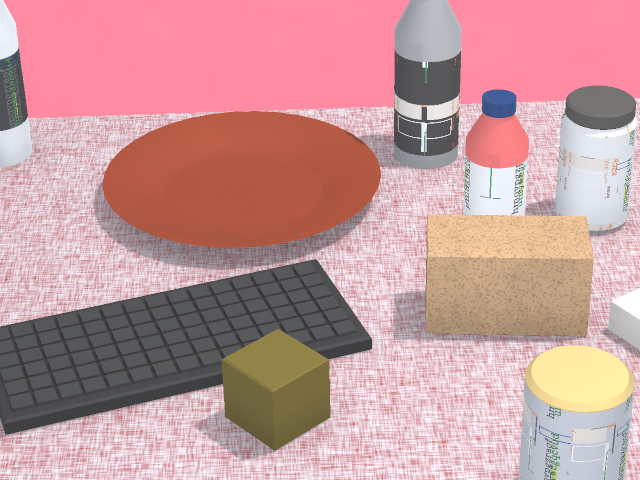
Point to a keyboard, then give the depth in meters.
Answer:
(163, 343), 1.264 meters

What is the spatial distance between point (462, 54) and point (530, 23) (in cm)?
8.1

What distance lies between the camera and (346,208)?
1.44 meters

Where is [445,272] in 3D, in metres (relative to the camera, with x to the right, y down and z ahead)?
(0.101, 0.026, 1.259)

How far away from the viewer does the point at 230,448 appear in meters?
1.17

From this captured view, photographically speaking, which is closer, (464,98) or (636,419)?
(636,419)

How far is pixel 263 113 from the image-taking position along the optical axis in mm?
1593

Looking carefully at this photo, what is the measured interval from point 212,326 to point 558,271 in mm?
285

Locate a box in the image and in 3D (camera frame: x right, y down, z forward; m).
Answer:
(508, 275), at (0.152, 0.029, 1.258)

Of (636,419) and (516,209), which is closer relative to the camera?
(636,419)

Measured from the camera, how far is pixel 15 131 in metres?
1.54

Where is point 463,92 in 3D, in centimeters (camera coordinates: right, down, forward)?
(16.0, -16.4, 173.6)

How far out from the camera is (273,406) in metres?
1.14

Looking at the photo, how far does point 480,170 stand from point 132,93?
50.6 centimetres

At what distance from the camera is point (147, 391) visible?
1.21 m

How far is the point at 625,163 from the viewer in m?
1.39

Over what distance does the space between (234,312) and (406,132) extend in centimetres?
31.8

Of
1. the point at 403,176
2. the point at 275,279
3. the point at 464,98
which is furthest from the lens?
the point at 464,98

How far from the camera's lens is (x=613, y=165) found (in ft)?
4.53
